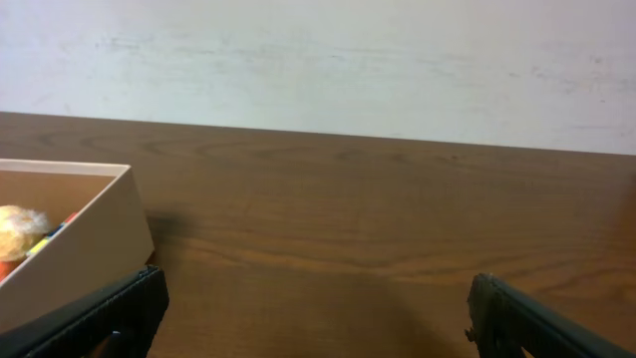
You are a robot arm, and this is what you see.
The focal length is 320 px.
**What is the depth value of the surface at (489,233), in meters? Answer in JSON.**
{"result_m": 0.38}

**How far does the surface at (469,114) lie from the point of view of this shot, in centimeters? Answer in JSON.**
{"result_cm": 56}

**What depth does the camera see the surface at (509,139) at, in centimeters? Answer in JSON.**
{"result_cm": 57}

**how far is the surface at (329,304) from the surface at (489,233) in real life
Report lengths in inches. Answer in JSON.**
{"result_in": 9}

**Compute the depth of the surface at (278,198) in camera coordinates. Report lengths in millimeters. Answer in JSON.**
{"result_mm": 423}

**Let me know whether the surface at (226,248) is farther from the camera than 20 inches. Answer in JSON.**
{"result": false}

